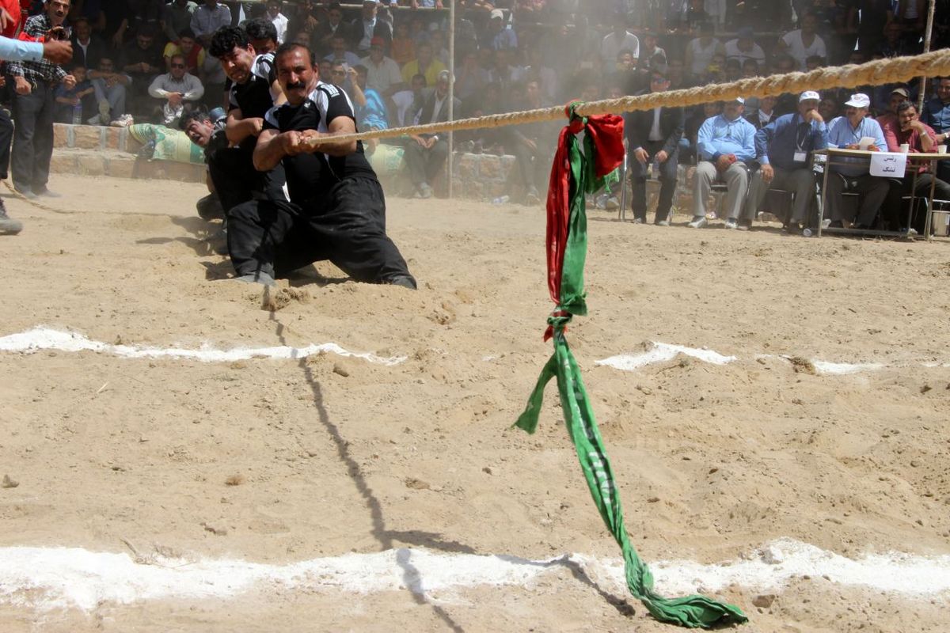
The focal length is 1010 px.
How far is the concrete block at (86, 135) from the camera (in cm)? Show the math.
Edge pixels: (68, 132), (100, 132)
True size ≈ 37.5 cm
Size in the image = 100 - 68 = 32 px
Distance from the camera = focal length · true size / size in the image = 1010 · 37.5 / 32 = 1183.6 cm
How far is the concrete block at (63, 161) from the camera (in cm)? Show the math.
Edge pixels: (50, 164), (79, 164)
True size ≈ 32.8 cm
Size in the image = 79 - 50 = 29 px
Distance from the camera = focal length · true size / size in the image = 1010 · 32.8 / 29 = 1142.3 cm
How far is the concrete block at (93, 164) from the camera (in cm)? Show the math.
Edge pixels: (78, 164), (105, 164)
True size ≈ 30.3 cm
Size in the image = 105 - 78 = 27 px
Distance from the camera = focal length · true size / size in the image = 1010 · 30.3 / 27 = 1133.4 cm
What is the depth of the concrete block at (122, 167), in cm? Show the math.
Edge pixels: (103, 166), (135, 166)
True size ≈ 36.5 cm
Size in the image = 135 - 103 = 32 px
Distance from the camera = focal length · true size / size in the image = 1010 · 36.5 / 32 = 1152.0 cm
